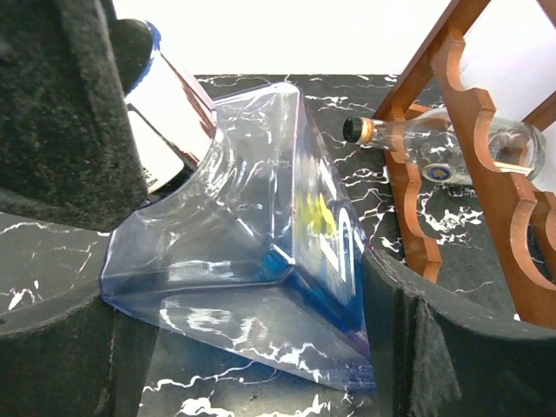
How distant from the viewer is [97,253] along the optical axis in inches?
12.42

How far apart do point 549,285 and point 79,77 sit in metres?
0.29

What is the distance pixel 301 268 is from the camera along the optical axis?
3.60 inches

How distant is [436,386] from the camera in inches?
3.00

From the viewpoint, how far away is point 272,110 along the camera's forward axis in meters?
0.11

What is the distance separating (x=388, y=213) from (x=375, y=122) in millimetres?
104

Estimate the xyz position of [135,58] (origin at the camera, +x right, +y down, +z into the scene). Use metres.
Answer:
(-0.025, -0.027, 0.068)

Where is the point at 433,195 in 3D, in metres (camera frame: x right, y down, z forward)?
(0.196, -0.017, 0.468)

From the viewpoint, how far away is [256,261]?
86mm

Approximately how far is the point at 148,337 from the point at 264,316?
0.145ft

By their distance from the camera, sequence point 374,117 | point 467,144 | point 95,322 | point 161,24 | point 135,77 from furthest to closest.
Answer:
point 374,117 > point 161,24 > point 467,144 > point 95,322 > point 135,77

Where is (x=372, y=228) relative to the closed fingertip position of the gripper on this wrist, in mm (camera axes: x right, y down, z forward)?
(108, 3, 262)

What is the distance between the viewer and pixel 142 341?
117 millimetres

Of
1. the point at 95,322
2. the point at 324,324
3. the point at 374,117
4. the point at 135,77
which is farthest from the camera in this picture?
the point at 374,117

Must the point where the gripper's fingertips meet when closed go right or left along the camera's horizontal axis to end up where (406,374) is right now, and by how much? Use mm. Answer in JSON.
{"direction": "right", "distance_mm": 37}

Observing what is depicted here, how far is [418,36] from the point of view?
0.57 meters

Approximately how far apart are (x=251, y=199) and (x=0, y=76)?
0.05 meters

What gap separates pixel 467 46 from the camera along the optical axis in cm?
62.0

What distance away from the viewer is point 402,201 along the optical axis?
41.7 centimetres

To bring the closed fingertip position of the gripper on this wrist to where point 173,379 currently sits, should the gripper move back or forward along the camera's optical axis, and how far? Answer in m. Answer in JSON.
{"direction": "forward", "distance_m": 0.132}

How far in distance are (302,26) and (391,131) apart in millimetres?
191

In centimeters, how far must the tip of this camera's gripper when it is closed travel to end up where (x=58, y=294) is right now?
22.2

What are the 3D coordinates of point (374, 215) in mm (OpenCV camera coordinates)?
(109, 8, 422)

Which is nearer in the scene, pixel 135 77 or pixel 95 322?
pixel 135 77

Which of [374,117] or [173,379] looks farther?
[374,117]

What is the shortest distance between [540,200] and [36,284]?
1.845ft
